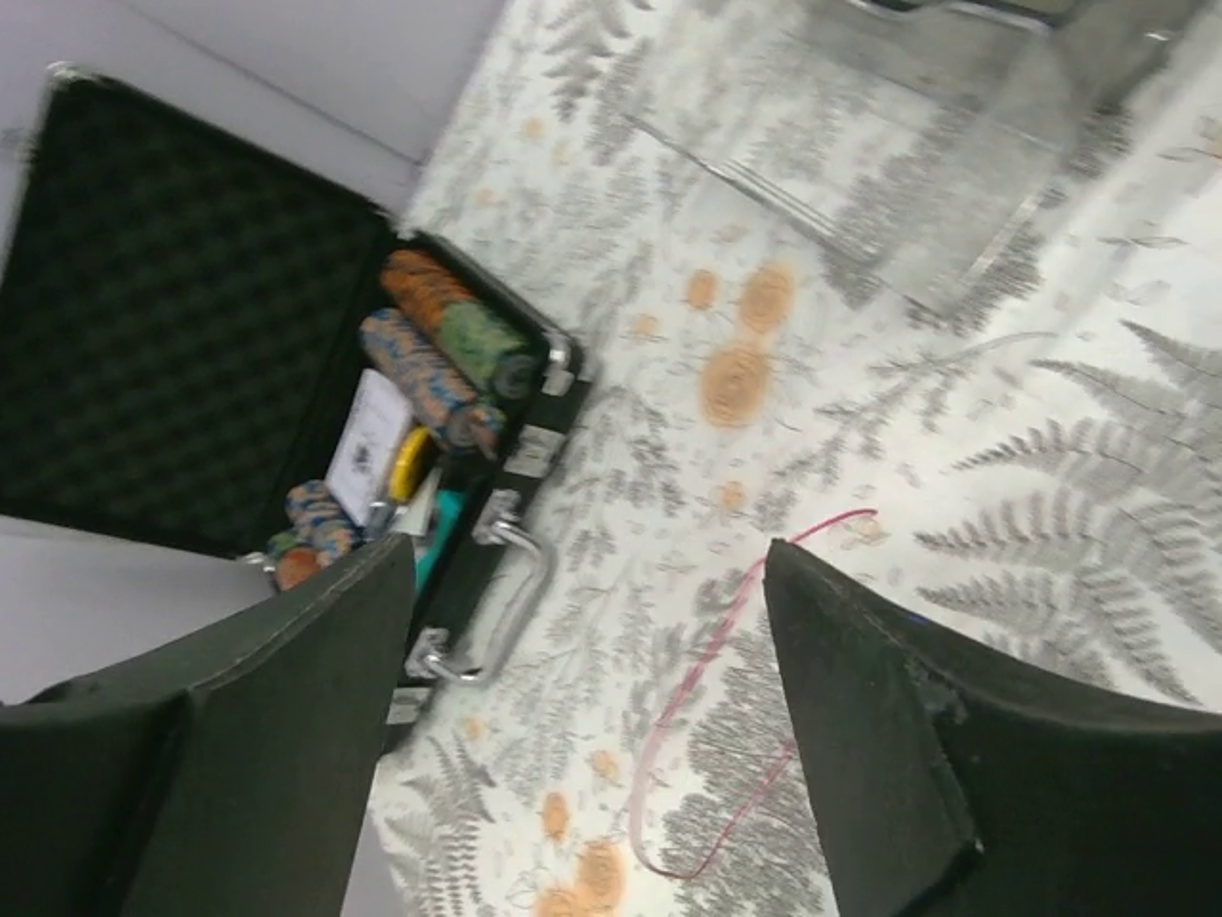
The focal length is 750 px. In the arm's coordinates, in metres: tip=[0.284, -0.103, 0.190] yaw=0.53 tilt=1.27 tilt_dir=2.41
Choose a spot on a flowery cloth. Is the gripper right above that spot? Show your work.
Flowery cloth: at (1028, 438)
Where the gripper would land: (927, 608)
Gap right in the image ≈ 0.041 m
Gap up in the image ≈ 0.055 m
Image right, in the arm's axes = (cos(yaw), sin(yaw)) = (cos(0.53), sin(0.53)) = (0.863, 0.506)
Image up, in the arm's axes = (-sin(yaw), cos(yaw)) = (-0.506, 0.863)
Move = gap right × image right + gap up × image up = 0.041 × (0.863, 0.506) + 0.055 × (-0.506, 0.863) = (0.008, 0.068) m
New position = tip + move = (0.284, -0.103) + (0.008, 0.068) = (0.292, -0.035) m
Distance to move = √(0.008² + 0.068²) = 0.068 m
Lined up (within 0.02 m)? 0.068 ≥ 0.02, so no
